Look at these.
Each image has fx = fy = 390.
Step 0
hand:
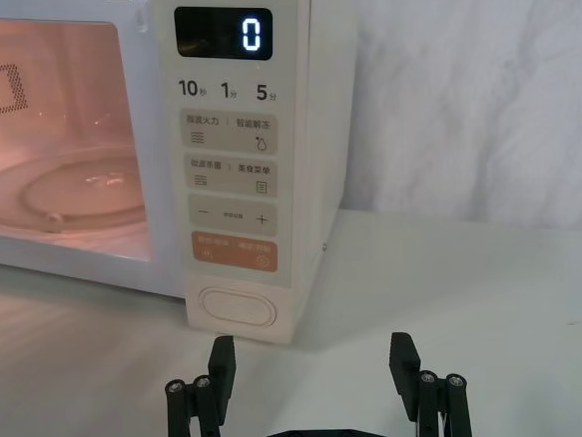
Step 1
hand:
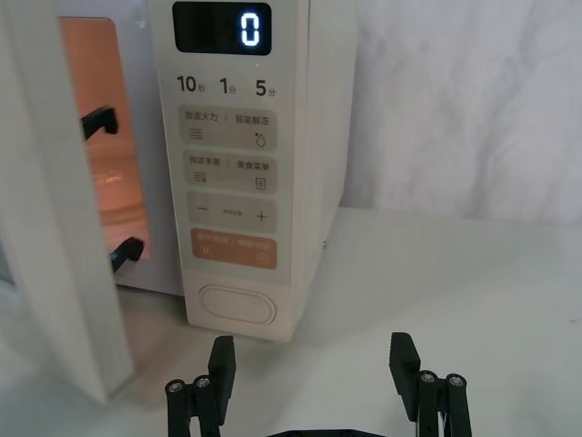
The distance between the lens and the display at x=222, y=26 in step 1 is 0.20 m.
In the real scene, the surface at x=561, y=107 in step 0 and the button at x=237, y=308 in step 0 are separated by 0.48 m, point to point.
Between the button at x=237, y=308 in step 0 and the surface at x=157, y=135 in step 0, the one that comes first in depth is the surface at x=157, y=135 in step 0.
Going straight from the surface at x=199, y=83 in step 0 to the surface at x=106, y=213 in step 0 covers 0.22 m.
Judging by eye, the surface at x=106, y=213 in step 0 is 0.38 m from the camera.
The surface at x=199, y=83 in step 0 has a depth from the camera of 0.21 m.
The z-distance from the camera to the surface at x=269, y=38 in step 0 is 0.19 m.
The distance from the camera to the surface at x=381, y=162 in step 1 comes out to 0.56 m.
